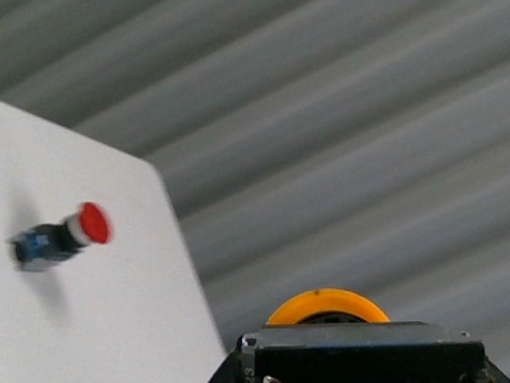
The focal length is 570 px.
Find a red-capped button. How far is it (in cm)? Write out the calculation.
Position in the image: (93, 223)
Opposite edges: (82, 210), (109, 237)
Span in the image = √((109 − 82)² + (237 − 210)²) = 38 px
Actual span ≈ 3.3 cm
Depth = focal length × actual span / span in the image = 570 × 3.3 / 38 = 49.5 cm
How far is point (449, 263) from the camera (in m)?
0.92
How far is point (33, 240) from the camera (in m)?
0.47
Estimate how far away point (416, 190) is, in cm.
93.7
